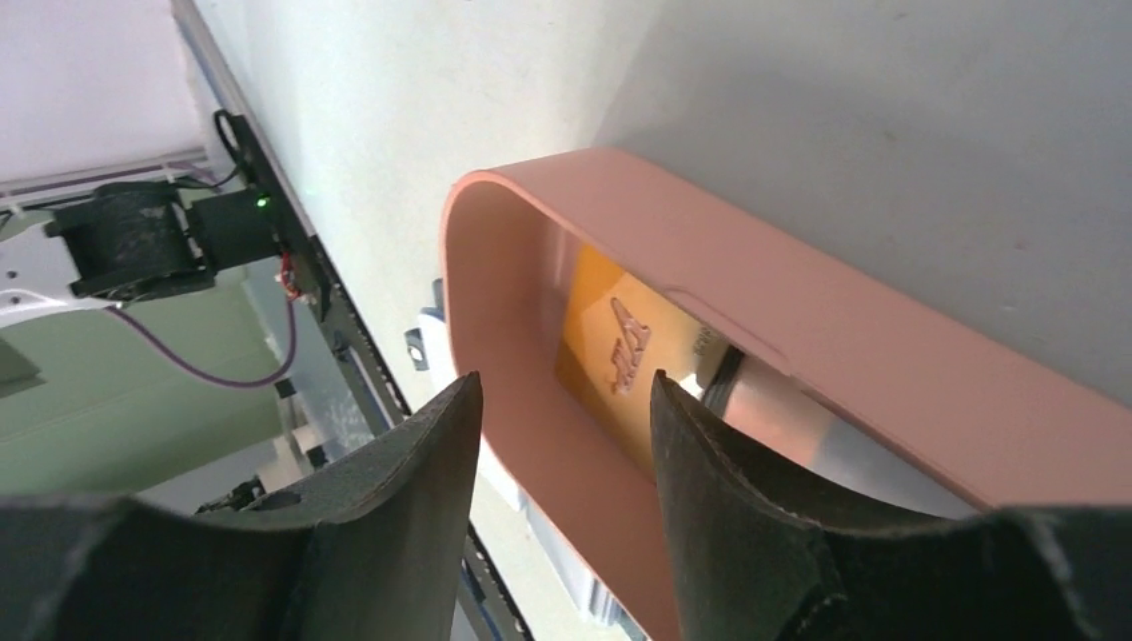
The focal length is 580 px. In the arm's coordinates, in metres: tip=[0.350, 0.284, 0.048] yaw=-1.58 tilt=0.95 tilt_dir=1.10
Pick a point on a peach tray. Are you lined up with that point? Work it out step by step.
Peach tray: at (1016, 434)
Where the gripper would land if lowered straight down: (638, 350)
Gap right in the picture ≈ 0.087 m
Gap up in the picture ≈ 0.033 m, after correcting for the viewing angle (in raw pixels, the point is below the landing spot)
Picture right, in the arm's axes = (cos(yaw), sin(yaw)) = (cos(-1.58), sin(-1.58)) = (-0.009, -1.000)
Picture up, in the arm's axes = (-sin(yaw), cos(yaw)) = (1.000, -0.009)
Move = gap right × picture right + gap up × picture up = 0.087 × (-0.009, -1.000) + 0.033 × (1.000, -0.009) = (0.032, -0.087) m
New position = tip + move = (0.350, 0.284) + (0.032, -0.087) = (0.382, 0.197) m
Length of the move = √(0.032² + (-0.087)²) = 0.093 m
Lined up (within 0.02 m)? 0.093 ≥ 0.02, so no
